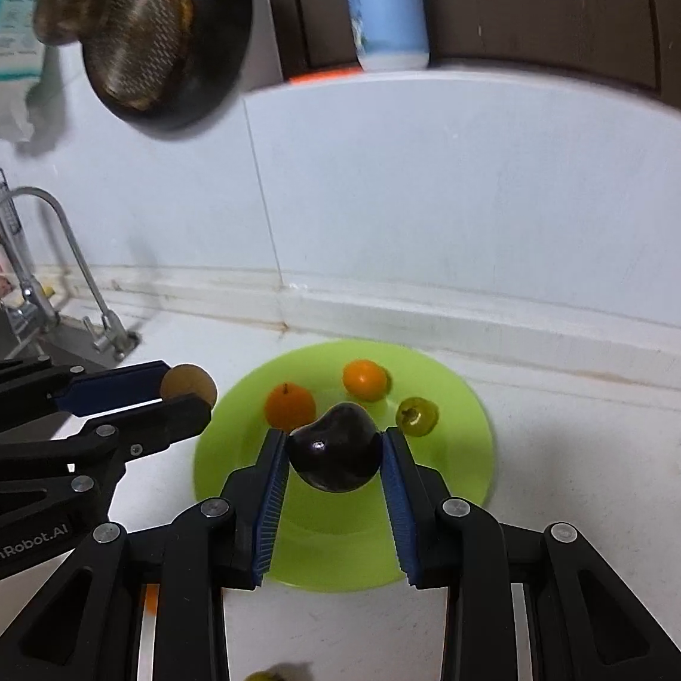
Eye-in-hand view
If a torch held at the camera lights two identical objects, which ends up lit more weakly, the tap @ [114, 336] or the dark purple fruit @ [336, 452]? Answer: the tap
In a mirror-image copy of this picture, where would the dark purple fruit @ [336, 452] be relative to the tap @ [114, 336]: right or left? Answer: left
Would lifting the tap @ [114, 336] straight up in the picture leave it on the left side of the image? Answer: yes
